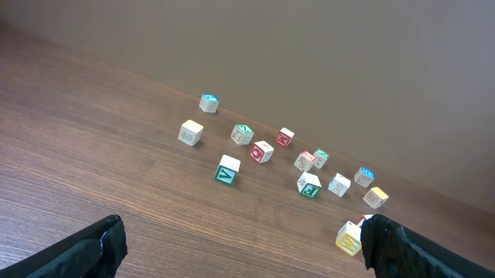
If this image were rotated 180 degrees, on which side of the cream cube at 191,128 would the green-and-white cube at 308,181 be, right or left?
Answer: Left
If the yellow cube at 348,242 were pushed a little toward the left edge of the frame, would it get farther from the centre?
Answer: No
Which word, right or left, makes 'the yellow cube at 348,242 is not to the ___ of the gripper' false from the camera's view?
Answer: Right
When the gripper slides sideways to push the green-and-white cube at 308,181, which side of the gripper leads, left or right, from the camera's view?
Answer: Right
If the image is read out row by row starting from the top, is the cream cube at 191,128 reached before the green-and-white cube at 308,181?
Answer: Yes
